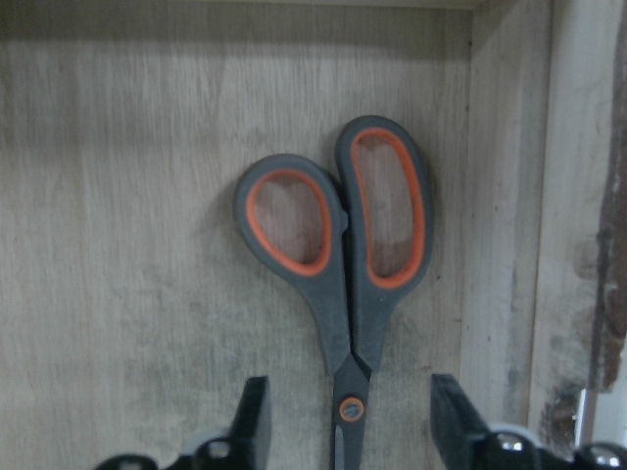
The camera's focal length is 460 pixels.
Euclidean distance to the handle located at (375, 294) from fingertips: 4 cm
